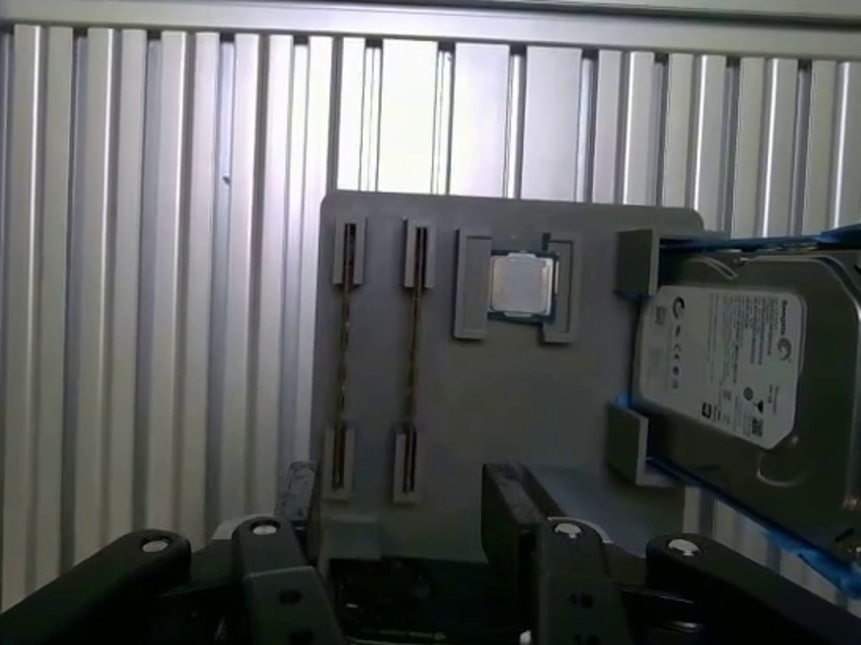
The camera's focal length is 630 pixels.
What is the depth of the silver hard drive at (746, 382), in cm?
24.4
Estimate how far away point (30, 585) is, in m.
0.34
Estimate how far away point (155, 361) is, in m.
0.34
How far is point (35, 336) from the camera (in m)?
0.34
